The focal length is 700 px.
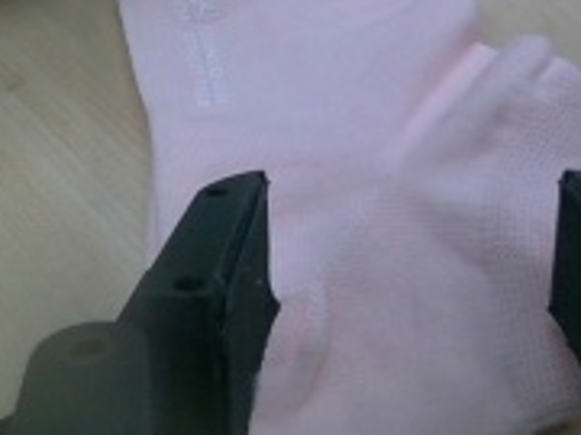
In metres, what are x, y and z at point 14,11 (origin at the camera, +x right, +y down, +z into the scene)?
(-0.075, -0.057, 0.195)

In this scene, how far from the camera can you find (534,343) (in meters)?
0.097

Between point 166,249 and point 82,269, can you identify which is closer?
point 166,249

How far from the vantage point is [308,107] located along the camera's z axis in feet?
0.502

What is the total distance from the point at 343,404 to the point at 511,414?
2.5cm

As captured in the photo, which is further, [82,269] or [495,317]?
[82,269]

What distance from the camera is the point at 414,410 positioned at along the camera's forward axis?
0.106 m

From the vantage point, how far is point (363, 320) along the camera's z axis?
4.26 inches

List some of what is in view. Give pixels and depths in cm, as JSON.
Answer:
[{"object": "sock", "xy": [346, 88], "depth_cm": 15.5}]

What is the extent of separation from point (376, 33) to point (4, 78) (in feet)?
0.305

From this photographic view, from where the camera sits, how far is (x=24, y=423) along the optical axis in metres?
0.060

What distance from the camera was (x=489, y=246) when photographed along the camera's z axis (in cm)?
10.9

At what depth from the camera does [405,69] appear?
0.507ft

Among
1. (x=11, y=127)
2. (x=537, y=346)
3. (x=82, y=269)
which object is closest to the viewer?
(x=537, y=346)

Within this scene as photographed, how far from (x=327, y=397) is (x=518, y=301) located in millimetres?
31

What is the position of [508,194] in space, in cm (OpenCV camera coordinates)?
(3.7, -0.4, 11.6)

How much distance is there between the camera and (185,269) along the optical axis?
0.249ft

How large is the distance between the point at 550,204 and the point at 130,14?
0.121m
